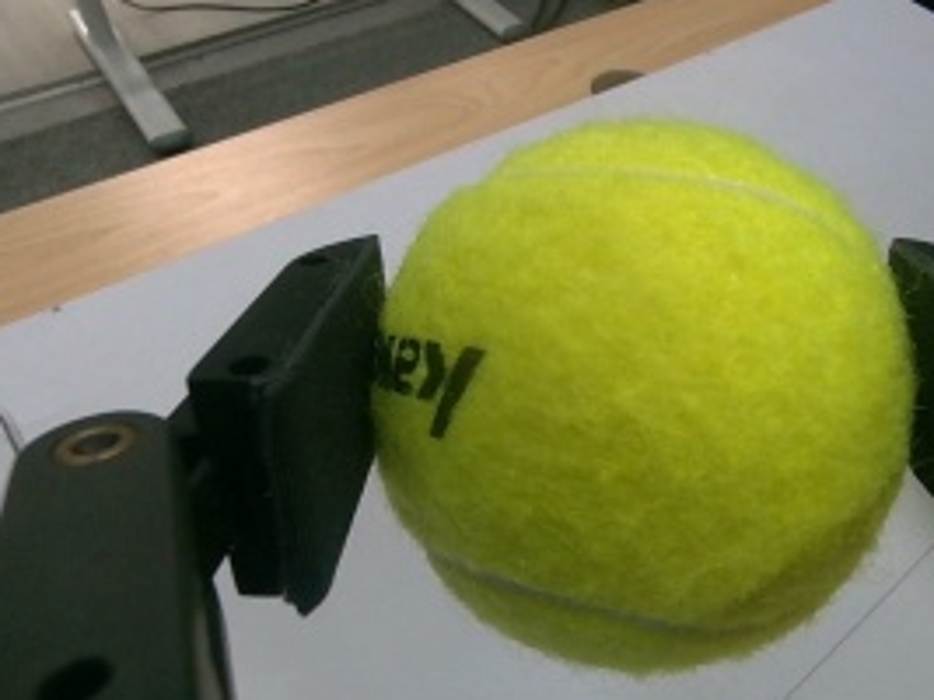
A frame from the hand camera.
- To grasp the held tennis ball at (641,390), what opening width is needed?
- 7 centimetres
